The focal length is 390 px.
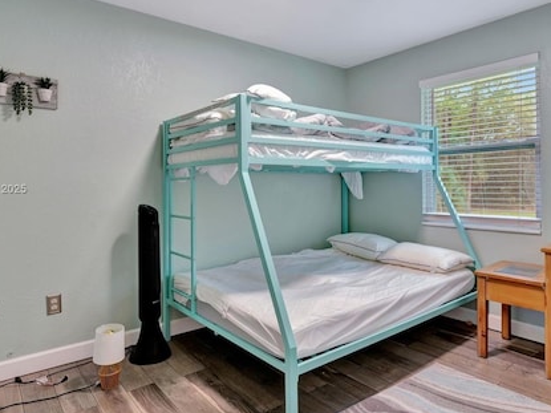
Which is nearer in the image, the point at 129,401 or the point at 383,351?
the point at 129,401

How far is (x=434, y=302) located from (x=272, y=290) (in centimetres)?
127

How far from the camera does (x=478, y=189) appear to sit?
3.00 metres

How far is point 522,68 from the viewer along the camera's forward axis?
8.88 ft

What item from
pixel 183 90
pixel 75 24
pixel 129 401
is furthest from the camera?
pixel 183 90

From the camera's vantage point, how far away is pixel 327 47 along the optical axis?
3347mm

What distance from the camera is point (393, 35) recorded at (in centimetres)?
306

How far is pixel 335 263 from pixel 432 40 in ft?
6.58

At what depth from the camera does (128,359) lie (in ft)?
8.32

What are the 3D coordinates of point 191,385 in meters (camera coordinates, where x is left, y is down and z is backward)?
(0.46, 0.98, -2.20)

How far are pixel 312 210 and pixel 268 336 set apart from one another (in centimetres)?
201

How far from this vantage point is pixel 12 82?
7.32 feet

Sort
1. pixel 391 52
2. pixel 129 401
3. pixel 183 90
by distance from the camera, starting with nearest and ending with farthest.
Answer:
pixel 129 401 → pixel 183 90 → pixel 391 52

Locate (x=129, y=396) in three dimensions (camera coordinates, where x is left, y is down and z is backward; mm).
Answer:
(760, 986, -2099)

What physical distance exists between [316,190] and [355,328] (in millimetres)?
1922

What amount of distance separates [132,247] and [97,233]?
9.7 inches

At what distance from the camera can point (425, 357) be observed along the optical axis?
8.24 ft

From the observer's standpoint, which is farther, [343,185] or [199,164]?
[343,185]

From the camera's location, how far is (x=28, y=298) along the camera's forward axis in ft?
7.67

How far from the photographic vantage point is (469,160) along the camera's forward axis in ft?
10.0

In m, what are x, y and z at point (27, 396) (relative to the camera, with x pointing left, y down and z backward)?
(1.29, 0.99, -2.11)

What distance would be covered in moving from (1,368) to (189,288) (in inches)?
42.9

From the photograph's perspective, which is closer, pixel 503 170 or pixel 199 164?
pixel 199 164
